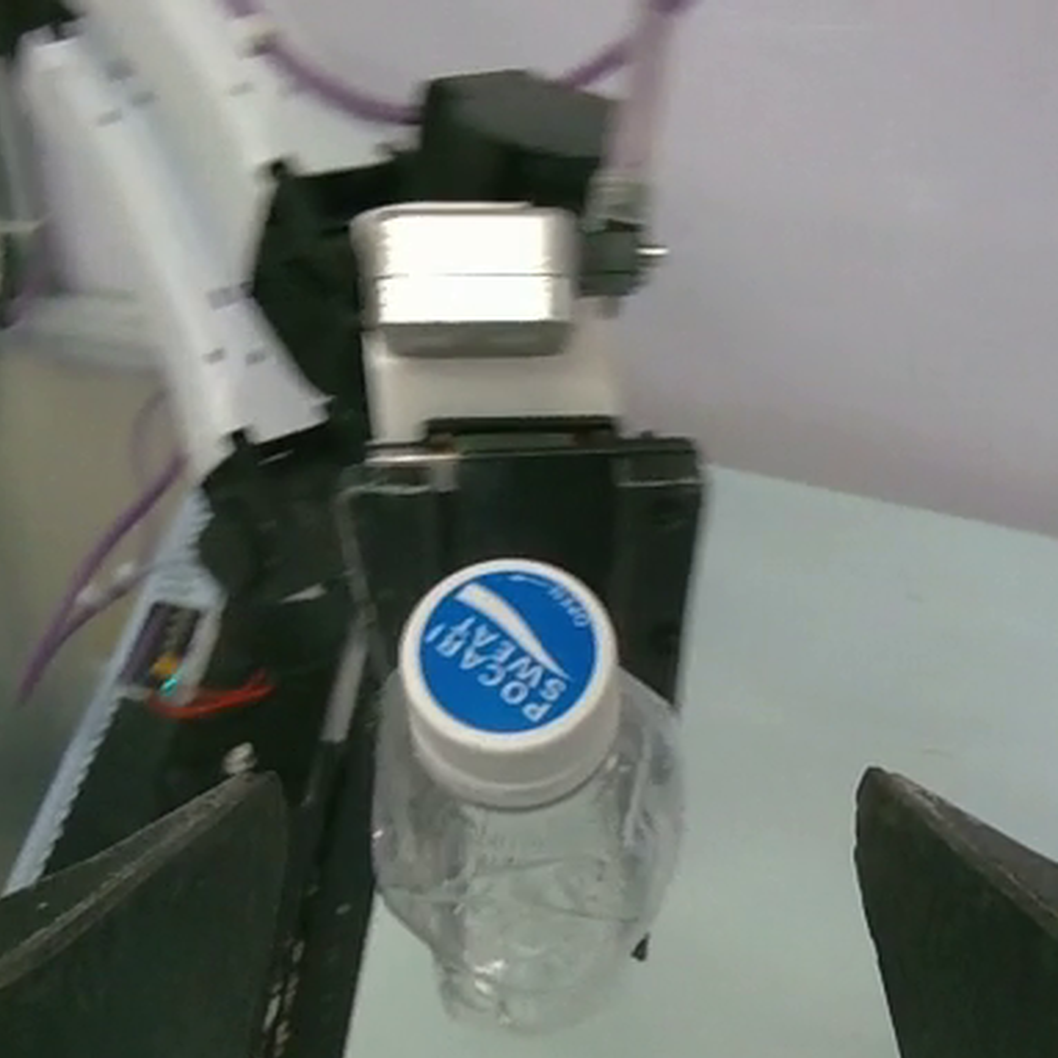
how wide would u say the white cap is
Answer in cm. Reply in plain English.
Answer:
Something like 2.9 centimeters.
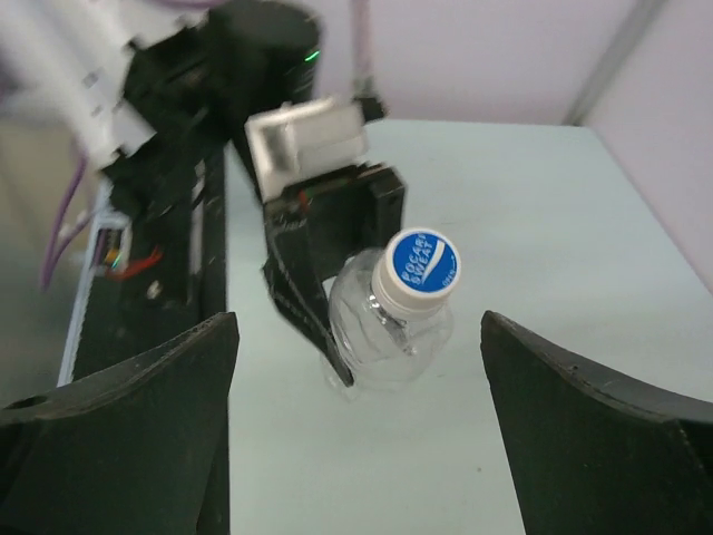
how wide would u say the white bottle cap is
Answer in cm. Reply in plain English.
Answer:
Something like 2.8 centimeters.
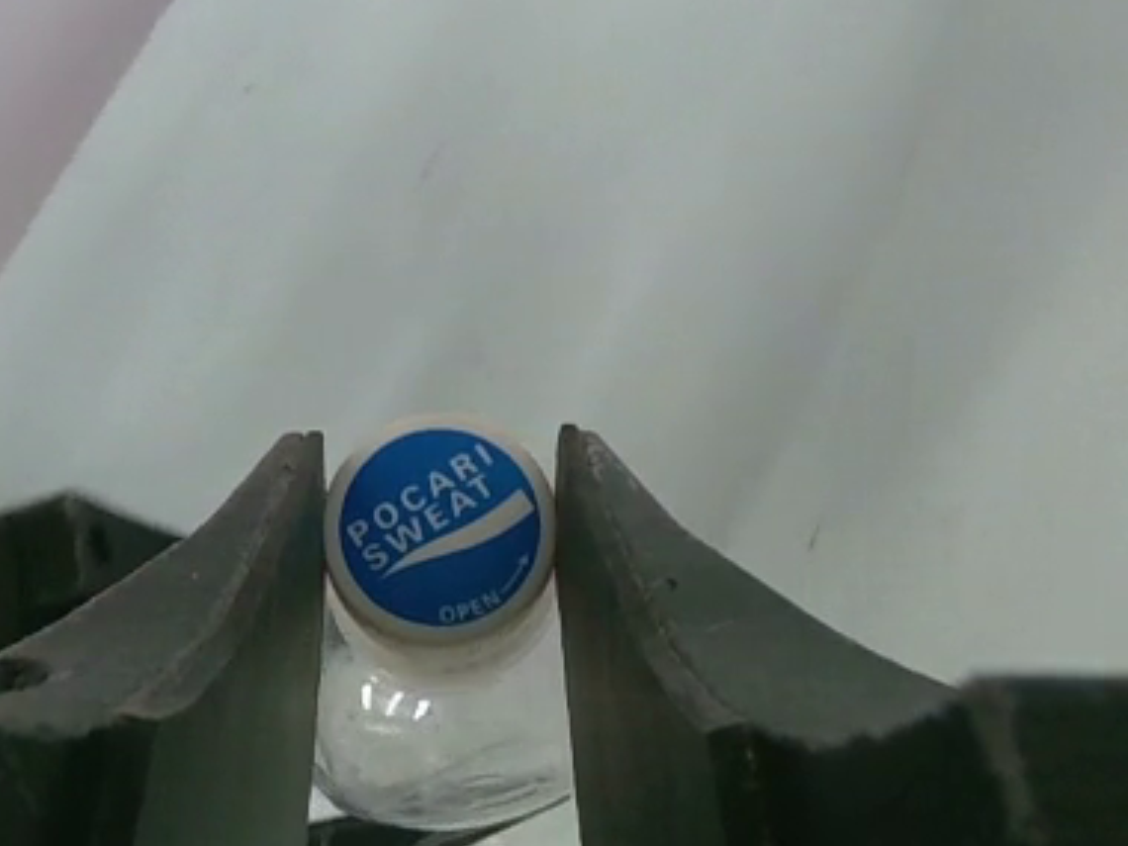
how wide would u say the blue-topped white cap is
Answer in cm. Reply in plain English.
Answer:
Something like 2.5 centimeters.
